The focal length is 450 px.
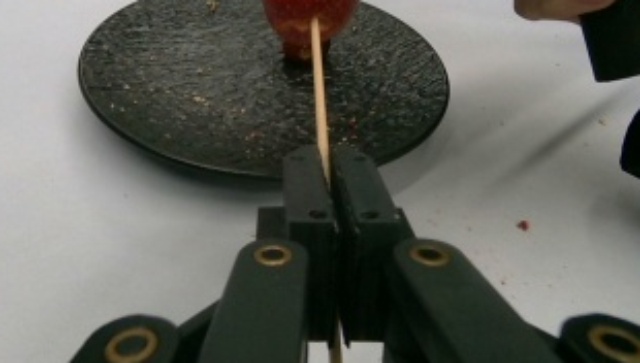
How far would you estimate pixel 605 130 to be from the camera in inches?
11.21

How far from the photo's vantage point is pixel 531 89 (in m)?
0.309

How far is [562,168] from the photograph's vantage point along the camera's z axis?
254 mm

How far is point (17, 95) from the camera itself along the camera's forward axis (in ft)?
0.768

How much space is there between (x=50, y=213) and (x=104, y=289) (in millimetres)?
48

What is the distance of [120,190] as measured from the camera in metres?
0.198

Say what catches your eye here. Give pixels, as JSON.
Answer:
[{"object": "skewer", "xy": [316, 85]}]

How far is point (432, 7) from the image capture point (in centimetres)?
38.7

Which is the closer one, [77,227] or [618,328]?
[618,328]

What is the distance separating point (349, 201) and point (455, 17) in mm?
340

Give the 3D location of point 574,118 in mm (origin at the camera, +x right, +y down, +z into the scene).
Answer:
(157, -40, 291)

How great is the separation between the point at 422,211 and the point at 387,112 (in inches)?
2.31

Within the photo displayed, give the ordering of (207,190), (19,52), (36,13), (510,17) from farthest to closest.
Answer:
1. (510,17)
2. (36,13)
3. (19,52)
4. (207,190)

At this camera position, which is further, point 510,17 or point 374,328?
point 510,17

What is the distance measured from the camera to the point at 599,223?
0.227 metres

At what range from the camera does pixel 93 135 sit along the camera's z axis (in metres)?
0.221

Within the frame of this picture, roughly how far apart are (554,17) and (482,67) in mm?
149

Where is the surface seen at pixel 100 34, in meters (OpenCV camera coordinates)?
(-0.129, -0.087, 0.248)
